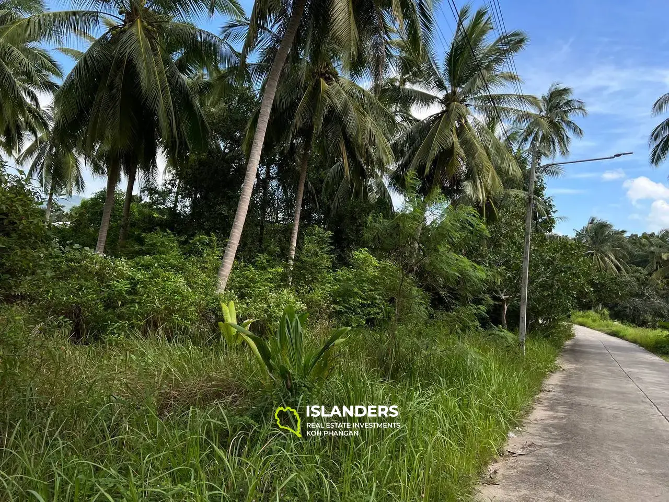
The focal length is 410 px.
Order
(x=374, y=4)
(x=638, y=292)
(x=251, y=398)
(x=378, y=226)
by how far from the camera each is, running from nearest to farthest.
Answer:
(x=251, y=398), (x=378, y=226), (x=374, y=4), (x=638, y=292)

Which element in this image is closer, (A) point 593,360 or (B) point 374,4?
(B) point 374,4

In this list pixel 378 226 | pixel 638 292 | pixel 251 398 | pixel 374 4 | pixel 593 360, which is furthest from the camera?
pixel 638 292

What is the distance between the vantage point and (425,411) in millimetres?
3850

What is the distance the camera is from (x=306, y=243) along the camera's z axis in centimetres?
1290

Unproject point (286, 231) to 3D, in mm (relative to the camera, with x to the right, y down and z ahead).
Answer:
(-2004, -812, 16953)

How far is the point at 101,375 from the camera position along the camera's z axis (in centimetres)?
385

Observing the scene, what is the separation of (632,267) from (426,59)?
39.3 meters

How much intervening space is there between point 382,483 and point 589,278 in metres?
15.8

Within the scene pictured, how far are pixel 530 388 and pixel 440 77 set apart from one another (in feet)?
41.2

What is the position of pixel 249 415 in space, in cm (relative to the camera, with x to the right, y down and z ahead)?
(-71, 137, 339)

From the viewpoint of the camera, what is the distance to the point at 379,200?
1934 cm

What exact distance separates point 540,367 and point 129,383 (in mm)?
8567

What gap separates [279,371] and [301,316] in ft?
2.37

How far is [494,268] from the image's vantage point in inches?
413

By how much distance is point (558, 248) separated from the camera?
14.7 metres

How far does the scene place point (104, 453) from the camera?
2738 mm

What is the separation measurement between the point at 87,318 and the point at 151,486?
4.90m

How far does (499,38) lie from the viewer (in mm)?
14258

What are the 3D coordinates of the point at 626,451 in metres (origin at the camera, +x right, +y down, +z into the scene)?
(3.37, 2.31, 4.72)

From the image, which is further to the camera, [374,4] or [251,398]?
[374,4]

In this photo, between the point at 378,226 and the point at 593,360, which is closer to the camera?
the point at 378,226

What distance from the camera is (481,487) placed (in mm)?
3594
